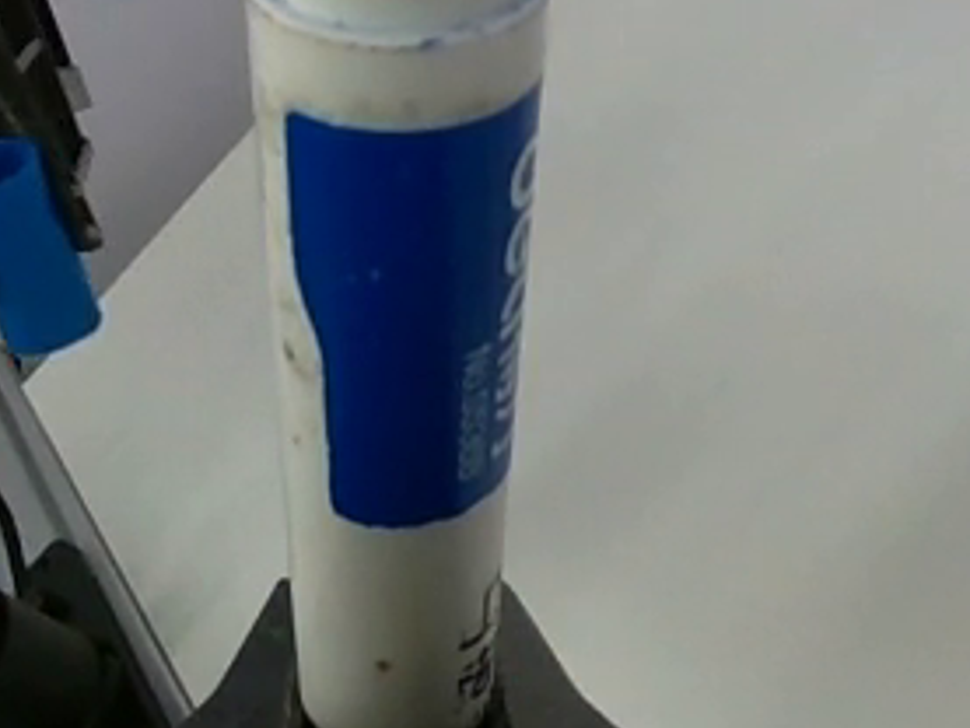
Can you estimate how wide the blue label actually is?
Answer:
Approximately 0.012 m.
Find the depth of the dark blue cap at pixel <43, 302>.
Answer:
Approximately 0.206 m.
